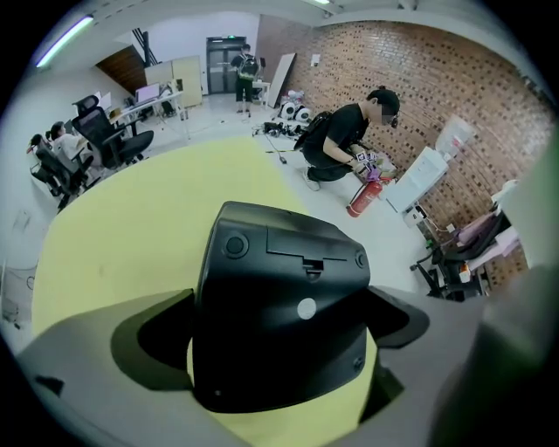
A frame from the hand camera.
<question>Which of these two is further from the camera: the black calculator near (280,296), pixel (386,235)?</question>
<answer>Pixel (386,235), by depth.</answer>
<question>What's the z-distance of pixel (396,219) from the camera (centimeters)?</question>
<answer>Somewhere near 133.9 cm.</answer>
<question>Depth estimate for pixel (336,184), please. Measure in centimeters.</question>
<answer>The depth is 147.1 cm.</answer>
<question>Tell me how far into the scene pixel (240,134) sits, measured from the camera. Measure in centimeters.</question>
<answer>Looks like 182.4 cm.</answer>
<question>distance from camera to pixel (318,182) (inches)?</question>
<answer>Somewhere near 53.6 in.</answer>
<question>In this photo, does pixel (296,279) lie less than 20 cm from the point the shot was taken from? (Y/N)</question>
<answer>Y</answer>
